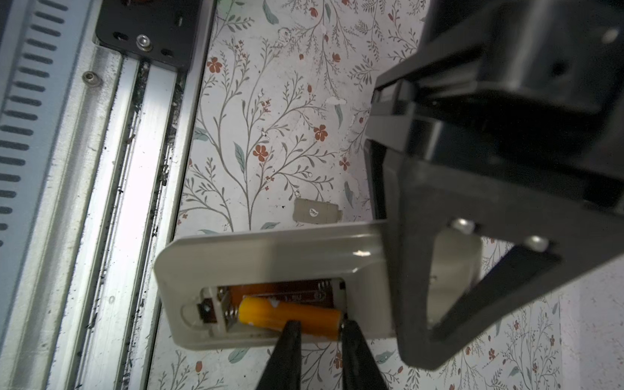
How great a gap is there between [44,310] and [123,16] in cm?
22.7

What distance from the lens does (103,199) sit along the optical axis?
213 millimetres

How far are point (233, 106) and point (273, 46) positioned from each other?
0.084m

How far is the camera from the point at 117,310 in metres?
0.211

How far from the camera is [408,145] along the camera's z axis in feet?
0.218

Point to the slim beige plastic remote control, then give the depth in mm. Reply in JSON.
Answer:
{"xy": [275, 252], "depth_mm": 91}

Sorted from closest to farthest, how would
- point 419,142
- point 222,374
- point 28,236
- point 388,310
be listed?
point 419,142
point 388,310
point 28,236
point 222,374

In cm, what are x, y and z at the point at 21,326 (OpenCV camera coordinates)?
(-20.6, 8.7, 18.9)

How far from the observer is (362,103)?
331mm

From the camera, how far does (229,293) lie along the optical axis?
10.3cm

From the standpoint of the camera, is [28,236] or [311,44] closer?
[28,236]

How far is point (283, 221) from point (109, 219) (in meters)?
0.149

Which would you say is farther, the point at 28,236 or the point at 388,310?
the point at 28,236

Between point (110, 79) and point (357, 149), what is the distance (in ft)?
0.833

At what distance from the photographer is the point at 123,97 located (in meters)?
0.224

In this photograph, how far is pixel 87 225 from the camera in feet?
0.682

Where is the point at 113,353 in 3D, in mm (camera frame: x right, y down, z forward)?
(-156, 117, 208)

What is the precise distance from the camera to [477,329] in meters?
0.092
